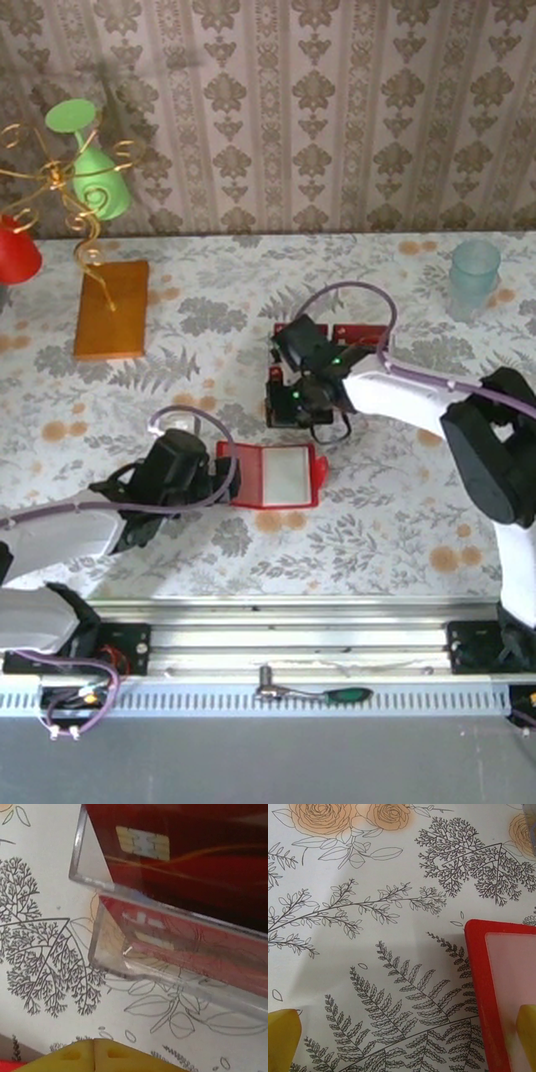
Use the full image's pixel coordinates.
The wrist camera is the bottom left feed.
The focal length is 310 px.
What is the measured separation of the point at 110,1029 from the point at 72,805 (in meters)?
0.089

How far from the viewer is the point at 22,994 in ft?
0.446

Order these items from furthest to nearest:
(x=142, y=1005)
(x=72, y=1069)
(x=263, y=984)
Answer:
(x=142, y=1005) > (x=263, y=984) > (x=72, y=1069)

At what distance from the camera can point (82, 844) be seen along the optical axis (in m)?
0.116

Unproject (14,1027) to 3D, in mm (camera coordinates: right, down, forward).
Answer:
(-56, 42, 140)

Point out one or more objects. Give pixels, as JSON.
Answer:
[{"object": "clear plastic tray", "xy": [207, 956]}]

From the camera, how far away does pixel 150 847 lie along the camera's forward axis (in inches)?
2.41

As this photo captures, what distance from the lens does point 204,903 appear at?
75 millimetres

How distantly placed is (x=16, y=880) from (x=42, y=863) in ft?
0.050

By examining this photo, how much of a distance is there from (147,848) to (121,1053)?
2.02 inches

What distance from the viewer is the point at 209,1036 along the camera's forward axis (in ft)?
0.375

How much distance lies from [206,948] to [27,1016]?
0.090m

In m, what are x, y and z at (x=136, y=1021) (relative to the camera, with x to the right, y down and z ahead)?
(0.001, 0.032, 0.122)

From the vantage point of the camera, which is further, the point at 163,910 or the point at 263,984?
the point at 263,984

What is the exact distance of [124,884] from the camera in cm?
8.2

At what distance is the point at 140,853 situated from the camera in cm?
6.5

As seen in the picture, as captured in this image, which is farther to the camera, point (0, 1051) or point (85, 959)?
point (0, 1051)

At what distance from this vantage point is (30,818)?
0.403 feet
